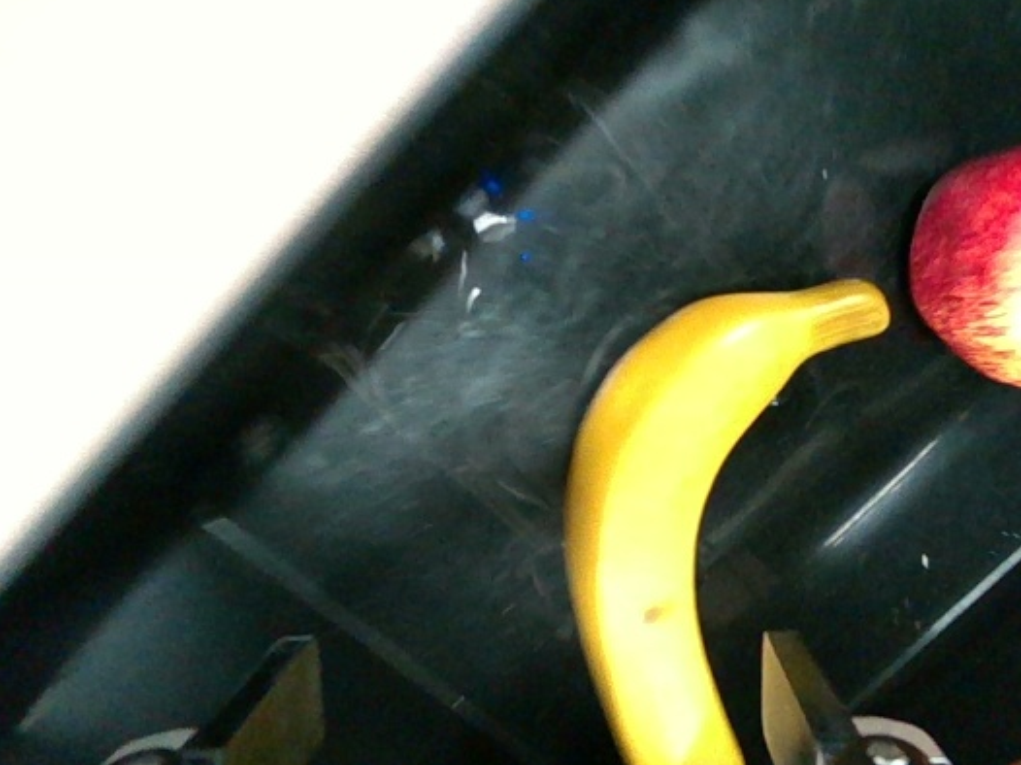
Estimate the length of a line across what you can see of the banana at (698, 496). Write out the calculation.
Real span ~ 14.7 cm
Endpoints: (623, 758), (757, 294)
Span in the image = sqrt((757 - 623)**2 + (758 - 294)**2) = 483 px
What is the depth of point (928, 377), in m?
0.243
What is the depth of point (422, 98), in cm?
12.1
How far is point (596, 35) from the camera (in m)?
0.208
